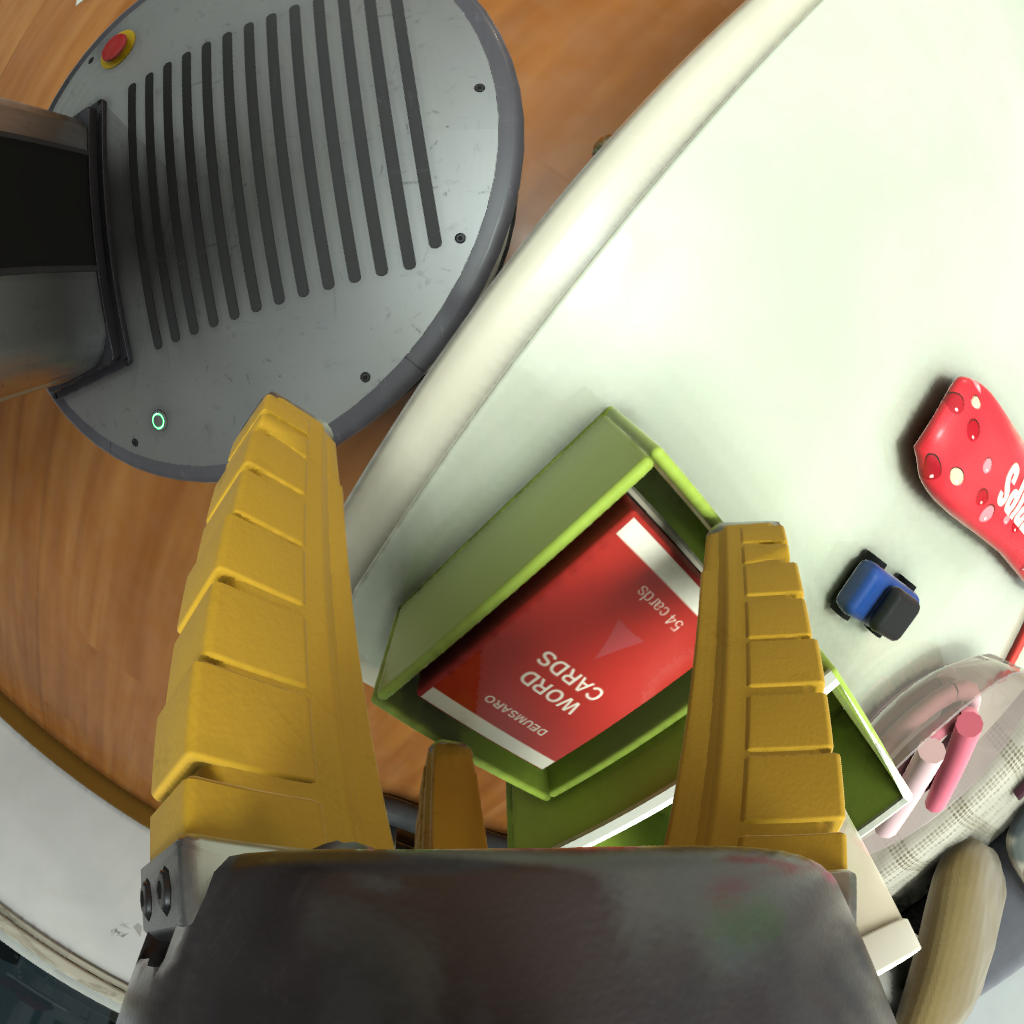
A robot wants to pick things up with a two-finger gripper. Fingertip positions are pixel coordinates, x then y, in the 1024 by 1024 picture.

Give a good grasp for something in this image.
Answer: [[849, 630], [913, 569]]

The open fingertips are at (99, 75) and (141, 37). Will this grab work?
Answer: No

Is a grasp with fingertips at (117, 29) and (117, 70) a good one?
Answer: Yes

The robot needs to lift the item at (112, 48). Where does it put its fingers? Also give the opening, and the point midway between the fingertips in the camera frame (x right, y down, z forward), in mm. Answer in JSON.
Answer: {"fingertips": [[102, 70], [135, 26]], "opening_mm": 56, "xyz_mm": [-389, -458, 202]}

